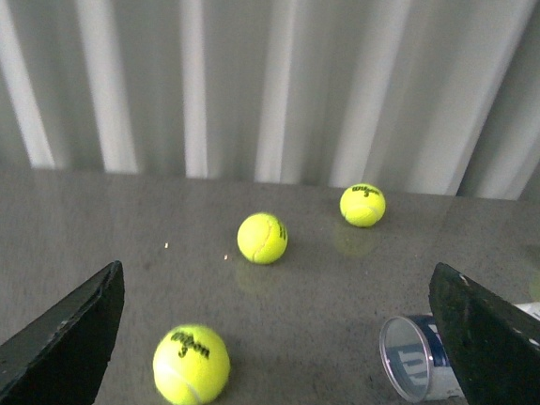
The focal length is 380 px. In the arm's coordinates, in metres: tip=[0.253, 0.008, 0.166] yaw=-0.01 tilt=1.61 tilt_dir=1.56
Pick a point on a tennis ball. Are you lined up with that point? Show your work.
Tennis ball: pixel (192, 366)
Where the gripper would land if it went straight down: below the image
Error right in the image ≈ -0.039 m
Error up in the image ≈ 0.132 m
Image right, in the arm's axes = (cos(yaw), sin(yaw)) = (cos(-0.01), sin(-0.01)) = (1.000, -0.010)
Image up, in the arm's axes = (-sin(yaw), cos(yaw)) = (0.010, 1.000)
Move = error right · image right + error up · image up = -0.039 · (1.000, -0.010) + 0.132 · (0.010, 1.000) = (-0.038, 0.132) m
Target = tip + move = (0.253, 0.008) + (-0.038, 0.132) = (0.215, 0.140) m
Distance to move = √((-0.038)² + 0.132²) = 0.137 m
Lined up (within 0.02 m)? 0.137 ≥ 0.02, so no
